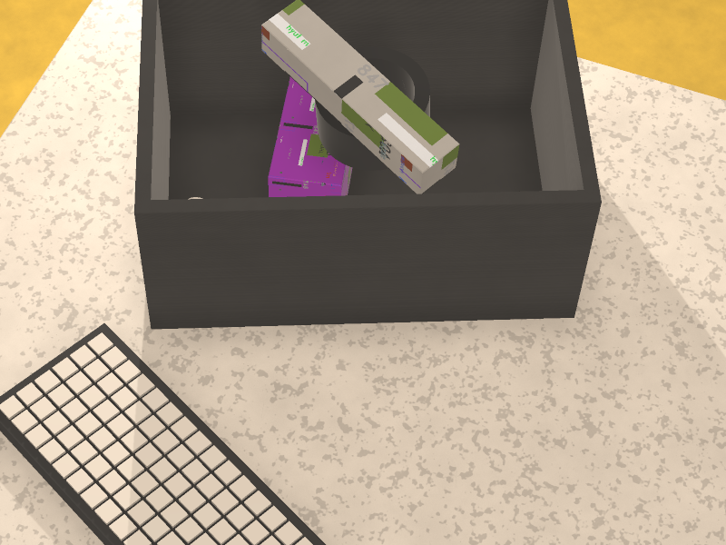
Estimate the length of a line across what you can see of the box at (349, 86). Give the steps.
Real size ≈ 20.9 cm
Edge pixels: (273, 16), (445, 175)
Size in the image = sqrt((445 - 273)^2 + (175 - 16)^2) = 234 px
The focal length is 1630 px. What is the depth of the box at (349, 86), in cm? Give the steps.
Depth = focal length * real size / size in the image = 1630 * 20.9 / 234 = 145.6 cm
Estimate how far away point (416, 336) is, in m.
1.456
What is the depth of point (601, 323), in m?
1.470
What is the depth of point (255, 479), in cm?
135.4
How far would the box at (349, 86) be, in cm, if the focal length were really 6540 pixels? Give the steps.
Depth = focal length * real size / size in the image = 6540 * 20.9 / 234 = 584.1 cm
